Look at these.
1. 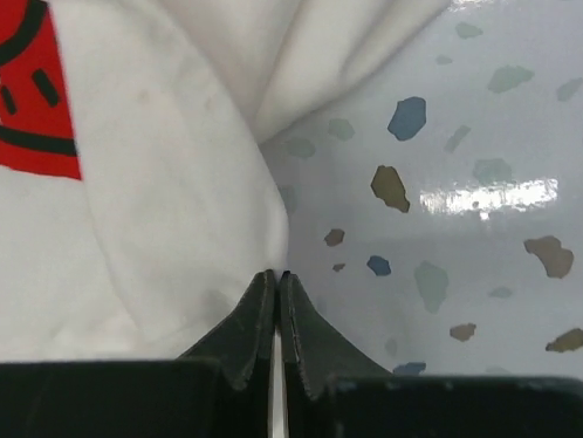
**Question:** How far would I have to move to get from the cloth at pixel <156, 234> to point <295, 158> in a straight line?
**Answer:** 5.9 cm

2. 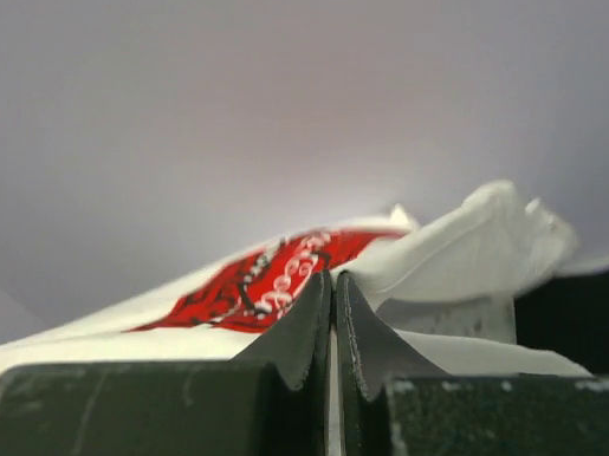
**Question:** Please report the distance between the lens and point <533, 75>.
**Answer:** 50.1 cm

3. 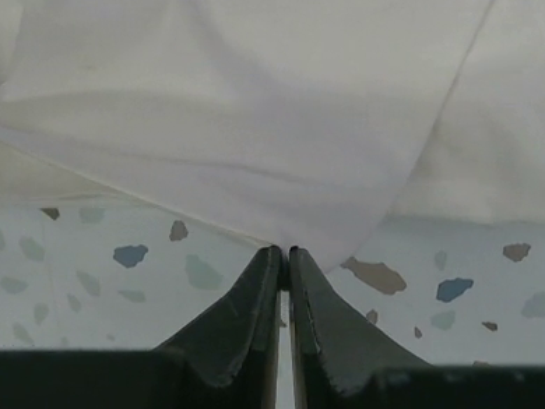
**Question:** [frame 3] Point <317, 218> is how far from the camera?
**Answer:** 22.3 cm

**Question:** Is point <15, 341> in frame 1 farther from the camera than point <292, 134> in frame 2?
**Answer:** no

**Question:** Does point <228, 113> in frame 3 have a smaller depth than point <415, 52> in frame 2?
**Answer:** yes

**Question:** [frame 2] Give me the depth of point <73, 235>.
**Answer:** 76.1 cm

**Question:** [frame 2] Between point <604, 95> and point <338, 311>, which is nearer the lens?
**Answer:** point <338, 311>

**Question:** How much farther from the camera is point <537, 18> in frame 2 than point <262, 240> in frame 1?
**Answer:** 30.5 cm

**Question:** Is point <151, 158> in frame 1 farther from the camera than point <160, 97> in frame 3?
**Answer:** no

